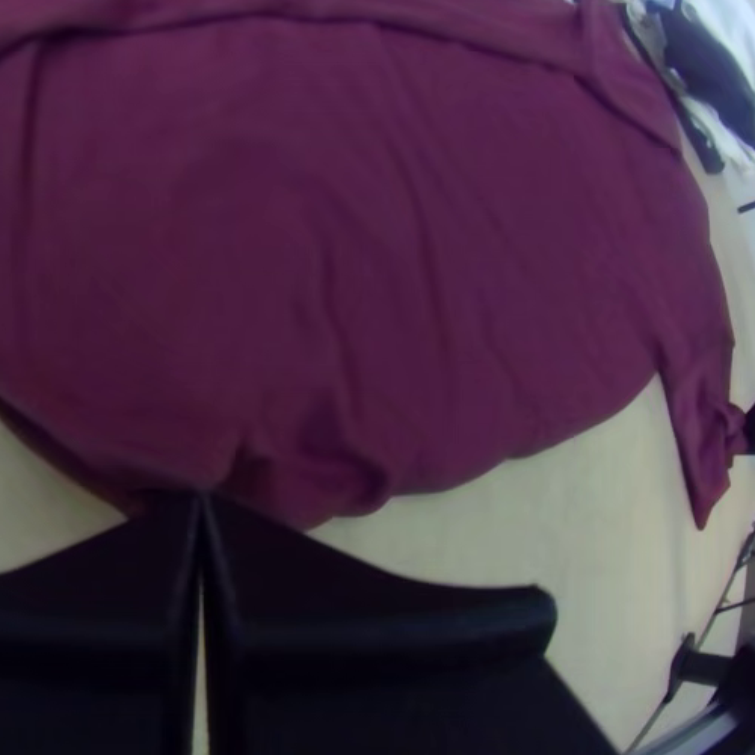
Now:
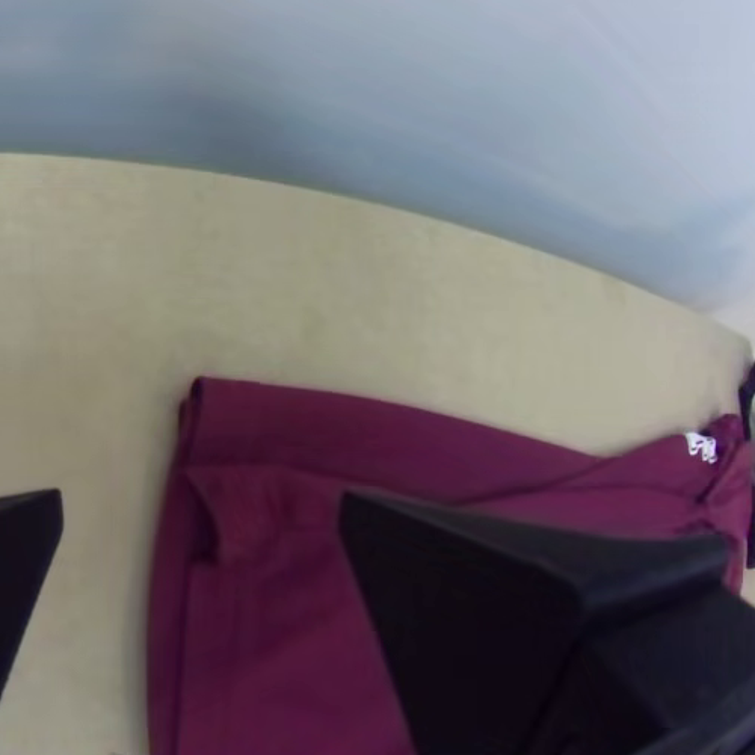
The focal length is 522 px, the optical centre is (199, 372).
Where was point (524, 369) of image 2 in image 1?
out of view
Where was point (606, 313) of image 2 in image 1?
out of view
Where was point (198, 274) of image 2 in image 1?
out of view
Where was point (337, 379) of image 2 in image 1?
out of view
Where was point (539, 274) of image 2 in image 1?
out of view
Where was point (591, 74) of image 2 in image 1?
out of view
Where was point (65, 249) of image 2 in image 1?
out of view
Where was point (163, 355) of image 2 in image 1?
out of view
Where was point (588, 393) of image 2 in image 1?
out of view
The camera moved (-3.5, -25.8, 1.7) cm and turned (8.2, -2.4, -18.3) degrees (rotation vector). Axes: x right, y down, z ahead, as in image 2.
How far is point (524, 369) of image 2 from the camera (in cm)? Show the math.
Match in image 1: out of view, so can't triangulate
Depth by eye ≈ 25.0 cm
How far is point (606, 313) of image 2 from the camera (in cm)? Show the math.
Match in image 1: out of view, so can't triangulate
Depth by eye ≈ 29.4 cm
